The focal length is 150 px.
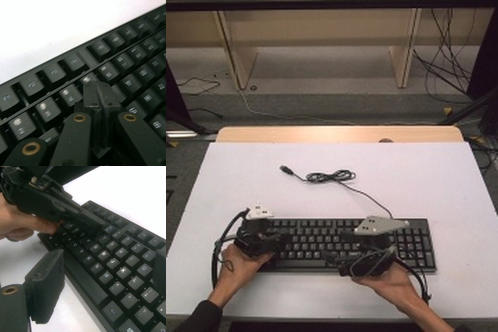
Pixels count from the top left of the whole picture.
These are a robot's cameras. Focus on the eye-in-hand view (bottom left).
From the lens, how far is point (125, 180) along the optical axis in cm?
36.9

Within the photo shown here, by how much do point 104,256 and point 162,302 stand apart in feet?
0.282

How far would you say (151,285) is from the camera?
0.154 m

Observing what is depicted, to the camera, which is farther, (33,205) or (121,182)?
(121,182)

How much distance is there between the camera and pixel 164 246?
17.6 cm

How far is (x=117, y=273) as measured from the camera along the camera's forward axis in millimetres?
174

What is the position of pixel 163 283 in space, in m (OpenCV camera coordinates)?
(0.046, 0.020, 0.083)

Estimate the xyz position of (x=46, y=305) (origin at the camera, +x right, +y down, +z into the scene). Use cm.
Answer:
(-1.6, 2.6, 7.0)

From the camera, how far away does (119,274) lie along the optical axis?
17.2cm

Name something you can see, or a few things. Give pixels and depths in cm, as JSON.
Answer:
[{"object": "black keyboard", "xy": [122, 256], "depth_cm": 18.8}]

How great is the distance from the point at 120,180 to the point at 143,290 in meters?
0.315

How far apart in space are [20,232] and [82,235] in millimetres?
97

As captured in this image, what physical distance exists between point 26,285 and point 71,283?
12.9 cm

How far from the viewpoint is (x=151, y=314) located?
13.4cm

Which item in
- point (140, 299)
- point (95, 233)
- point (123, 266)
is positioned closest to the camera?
point (140, 299)

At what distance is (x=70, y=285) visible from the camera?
20.8cm

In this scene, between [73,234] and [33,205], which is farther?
[73,234]

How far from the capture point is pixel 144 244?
0.194 m
